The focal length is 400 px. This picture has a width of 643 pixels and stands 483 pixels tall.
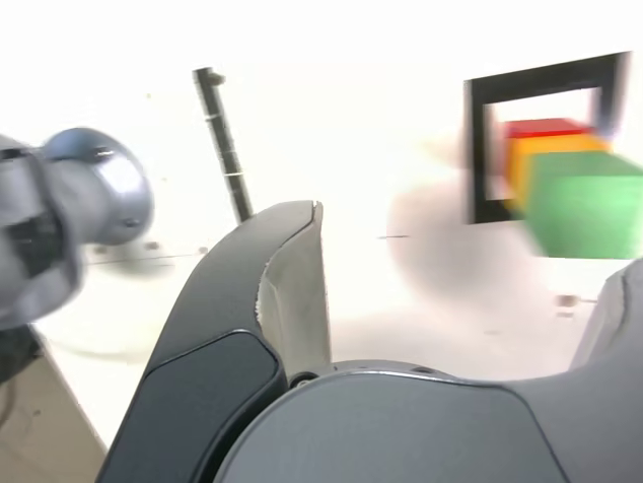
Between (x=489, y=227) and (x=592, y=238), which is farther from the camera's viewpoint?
(x=489, y=227)

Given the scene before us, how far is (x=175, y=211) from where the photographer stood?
0.35 m

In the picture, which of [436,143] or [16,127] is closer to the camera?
[436,143]

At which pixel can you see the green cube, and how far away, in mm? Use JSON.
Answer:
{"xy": [586, 201], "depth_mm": 166}

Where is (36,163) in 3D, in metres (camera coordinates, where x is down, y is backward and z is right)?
(-0.051, -0.256, -0.188)

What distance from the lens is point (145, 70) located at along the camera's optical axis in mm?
296

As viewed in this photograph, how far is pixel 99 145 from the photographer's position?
31.8cm

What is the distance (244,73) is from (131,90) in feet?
0.31

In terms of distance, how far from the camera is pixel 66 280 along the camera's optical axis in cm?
27.7

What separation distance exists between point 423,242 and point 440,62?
0.439ft

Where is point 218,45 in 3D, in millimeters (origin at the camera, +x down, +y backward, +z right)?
(-140, -281, -74)

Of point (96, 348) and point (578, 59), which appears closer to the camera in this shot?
point (578, 59)

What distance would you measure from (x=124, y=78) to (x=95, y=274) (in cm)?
19.8

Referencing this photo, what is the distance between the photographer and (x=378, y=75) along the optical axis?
0.896 feet

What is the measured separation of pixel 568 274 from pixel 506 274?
47 mm

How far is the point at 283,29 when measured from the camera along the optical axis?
270 mm

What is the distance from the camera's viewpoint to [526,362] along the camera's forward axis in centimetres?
36.0

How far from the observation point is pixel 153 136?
0.32m
